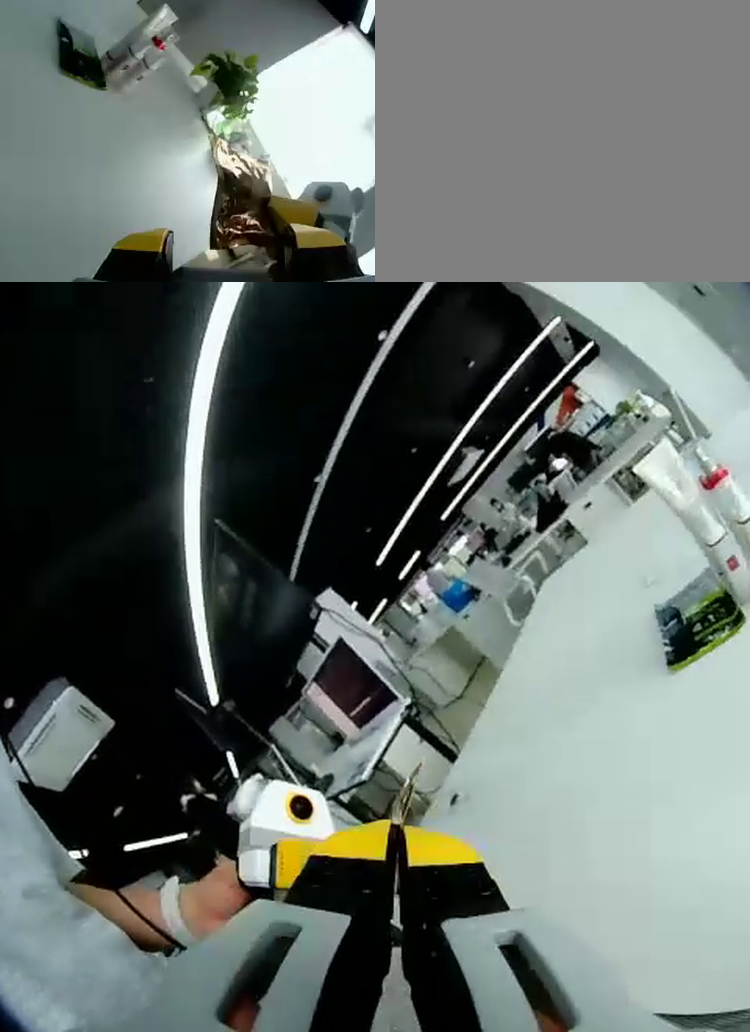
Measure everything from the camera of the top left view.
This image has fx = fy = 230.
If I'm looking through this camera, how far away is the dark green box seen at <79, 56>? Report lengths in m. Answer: about 0.377 m
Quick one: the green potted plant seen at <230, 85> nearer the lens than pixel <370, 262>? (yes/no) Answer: yes
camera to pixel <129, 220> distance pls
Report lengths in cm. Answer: about 30.4 cm
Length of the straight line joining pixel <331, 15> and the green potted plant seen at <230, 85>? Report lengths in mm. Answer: about 2321 mm
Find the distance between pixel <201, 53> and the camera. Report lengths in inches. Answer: about 110.5 in
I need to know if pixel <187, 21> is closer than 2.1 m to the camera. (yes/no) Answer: no
